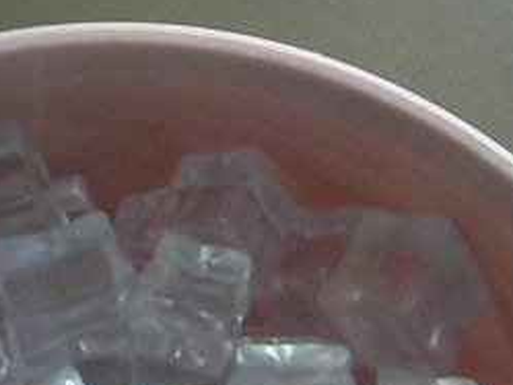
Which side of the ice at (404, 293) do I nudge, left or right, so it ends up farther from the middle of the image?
Left
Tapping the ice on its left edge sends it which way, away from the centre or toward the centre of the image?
Away from the centre
